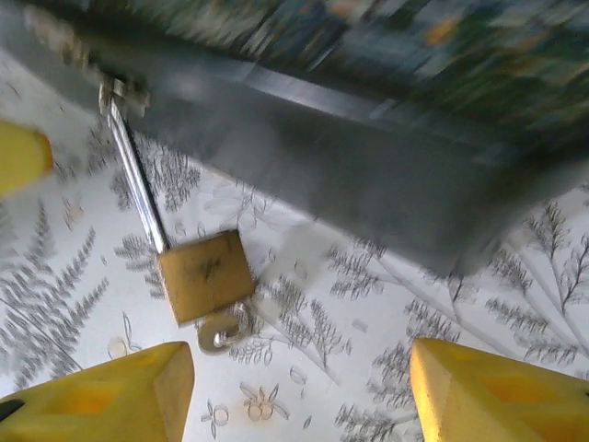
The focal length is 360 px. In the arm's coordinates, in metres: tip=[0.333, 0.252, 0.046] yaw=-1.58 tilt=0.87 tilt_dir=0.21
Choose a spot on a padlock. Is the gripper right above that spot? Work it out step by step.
Padlock: at (204, 274)
Going straight down, the gripper lands at: (324, 361)
Offset right in the image ≈ -0.034 m
Offset up in the image ≈ 0.028 m
Image right, in the arm's axes = (cos(yaw), sin(yaw)) = (cos(-1.58), sin(-1.58)) = (-0.009, -1.000)
Image up, in the arm's axes = (-sin(yaw), cos(yaw)) = (1.000, -0.009)
Move = offset right × image right + offset up × image up = -0.034 × (-0.009, -1.000) + 0.028 × (1.000, -0.009) = (0.028, 0.034) m
Target = tip + move = (0.333, 0.252) + (0.028, 0.034) = (0.361, 0.286) m
Length of the move = √(0.028² + 0.034²) = 0.044 m
Lined up (within 0.02 m)? 0.044 ≥ 0.02, so no
